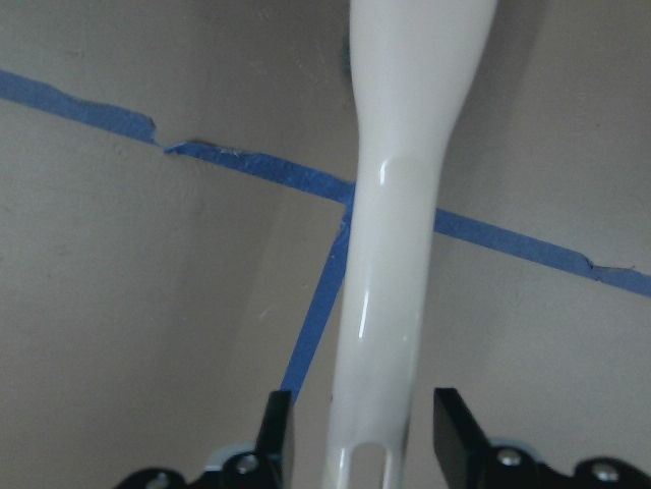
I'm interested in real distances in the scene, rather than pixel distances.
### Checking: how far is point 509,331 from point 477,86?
4.4 inches

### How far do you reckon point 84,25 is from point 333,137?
3.7 inches

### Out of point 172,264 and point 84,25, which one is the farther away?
point 172,264

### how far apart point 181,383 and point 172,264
2.4 inches

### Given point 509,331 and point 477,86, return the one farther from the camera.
point 509,331

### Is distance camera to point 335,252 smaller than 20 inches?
yes

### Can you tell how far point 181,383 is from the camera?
8.7 inches

